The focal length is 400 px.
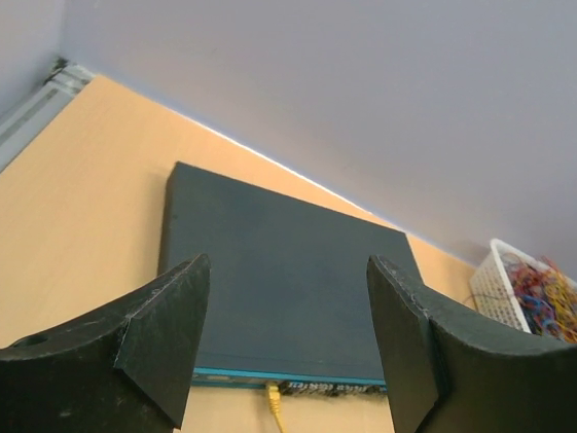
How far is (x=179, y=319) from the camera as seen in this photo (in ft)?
0.384

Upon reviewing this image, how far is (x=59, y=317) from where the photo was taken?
1.310 feet

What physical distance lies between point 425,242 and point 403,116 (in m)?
0.314

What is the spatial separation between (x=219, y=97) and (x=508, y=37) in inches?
17.66

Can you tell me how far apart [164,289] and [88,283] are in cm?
37.6

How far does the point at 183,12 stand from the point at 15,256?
39.5cm

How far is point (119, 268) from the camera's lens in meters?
0.463

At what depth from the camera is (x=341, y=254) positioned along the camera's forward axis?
2.013 feet

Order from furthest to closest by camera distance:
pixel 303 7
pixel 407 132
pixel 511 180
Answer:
pixel 511 180, pixel 407 132, pixel 303 7

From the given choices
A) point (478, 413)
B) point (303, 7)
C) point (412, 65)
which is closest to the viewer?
point (478, 413)

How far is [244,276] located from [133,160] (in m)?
0.237

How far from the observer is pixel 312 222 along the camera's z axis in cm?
62.1

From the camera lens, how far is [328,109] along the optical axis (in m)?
0.672

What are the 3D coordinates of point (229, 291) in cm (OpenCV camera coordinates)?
(-6.7, 8.6, 46.6)

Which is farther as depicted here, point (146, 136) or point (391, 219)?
point (391, 219)

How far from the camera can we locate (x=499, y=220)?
2.664ft

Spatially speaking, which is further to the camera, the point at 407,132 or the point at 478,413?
the point at 407,132

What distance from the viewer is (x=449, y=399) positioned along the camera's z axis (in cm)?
6.7

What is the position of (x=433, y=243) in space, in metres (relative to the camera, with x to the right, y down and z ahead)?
(0.320, 0.059, 0.875)

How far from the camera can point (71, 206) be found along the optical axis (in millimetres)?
478

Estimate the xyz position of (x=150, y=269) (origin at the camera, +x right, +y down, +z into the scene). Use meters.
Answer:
(-0.163, 0.063, 0.482)

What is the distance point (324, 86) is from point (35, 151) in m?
0.414

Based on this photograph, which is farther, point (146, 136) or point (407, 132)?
point (407, 132)
